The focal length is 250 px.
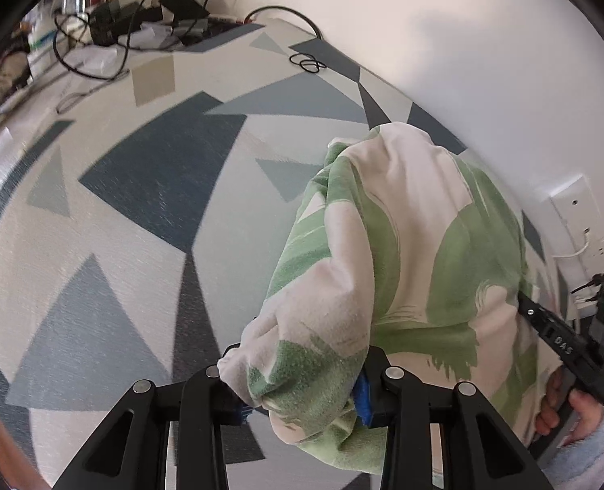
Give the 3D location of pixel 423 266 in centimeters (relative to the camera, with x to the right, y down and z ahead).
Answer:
(7.6, 1.3, 14.2)

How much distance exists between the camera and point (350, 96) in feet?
0.844

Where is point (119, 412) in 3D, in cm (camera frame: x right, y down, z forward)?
(-5.6, 5.0, 4.7)

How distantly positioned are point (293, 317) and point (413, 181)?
13.3 centimetres

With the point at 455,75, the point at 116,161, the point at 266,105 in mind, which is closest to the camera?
the point at 116,161

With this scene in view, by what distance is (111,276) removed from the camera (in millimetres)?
114

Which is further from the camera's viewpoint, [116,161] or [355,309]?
[116,161]

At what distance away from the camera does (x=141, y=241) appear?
0.128 m

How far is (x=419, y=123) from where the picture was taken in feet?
0.945

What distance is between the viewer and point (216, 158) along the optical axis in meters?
0.166

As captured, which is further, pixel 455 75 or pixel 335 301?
pixel 455 75

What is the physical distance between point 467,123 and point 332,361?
16.75 inches

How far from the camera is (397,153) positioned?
0.166m

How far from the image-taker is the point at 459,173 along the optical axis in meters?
0.160

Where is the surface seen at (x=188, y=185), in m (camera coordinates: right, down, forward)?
(-0.076, -0.041, 0.151)

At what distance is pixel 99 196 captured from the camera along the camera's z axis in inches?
4.96

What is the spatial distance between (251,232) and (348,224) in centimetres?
7.6

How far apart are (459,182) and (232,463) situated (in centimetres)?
24.3

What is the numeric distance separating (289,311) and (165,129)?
0.177m

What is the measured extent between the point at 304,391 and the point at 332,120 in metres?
0.232

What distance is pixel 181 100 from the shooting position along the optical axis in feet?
0.574

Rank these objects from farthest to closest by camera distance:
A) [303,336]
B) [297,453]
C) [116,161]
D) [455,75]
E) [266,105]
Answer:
[455,75] > [266,105] > [116,161] > [297,453] > [303,336]

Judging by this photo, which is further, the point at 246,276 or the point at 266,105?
the point at 266,105
